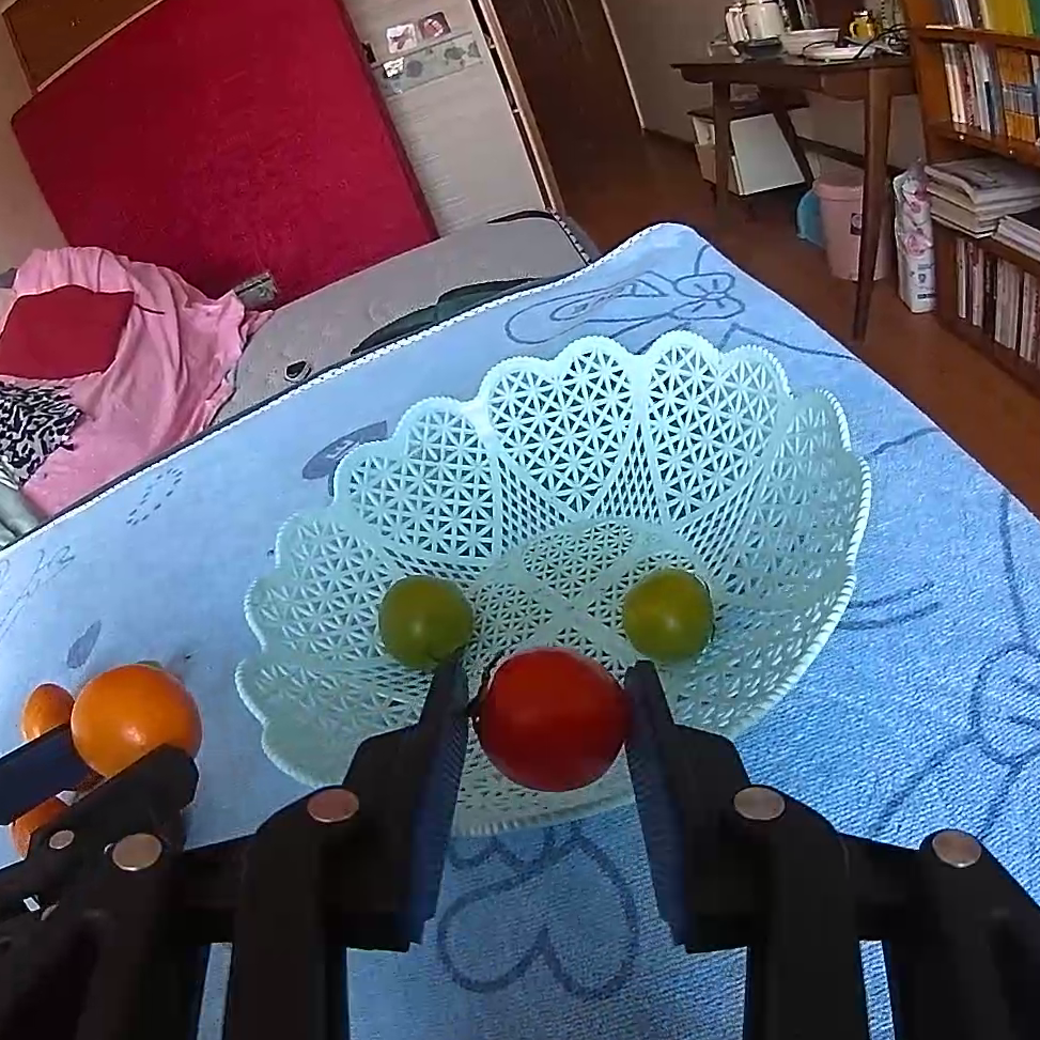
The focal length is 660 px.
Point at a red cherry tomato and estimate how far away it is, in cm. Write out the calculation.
Location: (549, 716)
Opposite edges: (485, 686), (617, 752)
Apparent span = √((617 − 485)² + (752 − 686)²) = 148 px
Physical span ≈ 2.6 cm
Distance = focal length × physical span ÷ apparent span = 660 × 2.6 ÷ 148 = 11.6 cm
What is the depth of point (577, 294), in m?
0.469
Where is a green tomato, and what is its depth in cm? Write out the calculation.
Location: (425, 625)
Opposite edges: (382, 641), (465, 599)
Apparent span = √((465 − 382)² + (641 − 599)²) = 93 px
Physical span ≈ 3.5 cm
Distance = focal length × physical span ÷ apparent span = 660 × 3.5 ÷ 93 = 24.8 cm
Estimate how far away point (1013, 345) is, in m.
1.310
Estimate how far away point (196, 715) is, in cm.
16.5
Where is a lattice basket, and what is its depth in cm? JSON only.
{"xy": [598, 466], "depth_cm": 28.4}
